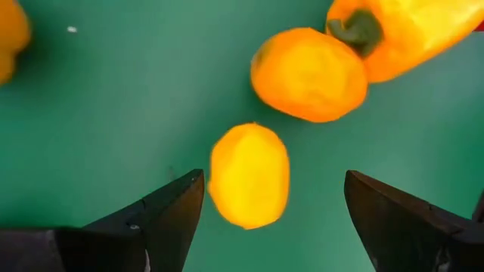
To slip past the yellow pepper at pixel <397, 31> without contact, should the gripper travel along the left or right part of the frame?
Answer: left
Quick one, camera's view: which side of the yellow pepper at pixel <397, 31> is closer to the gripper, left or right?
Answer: left
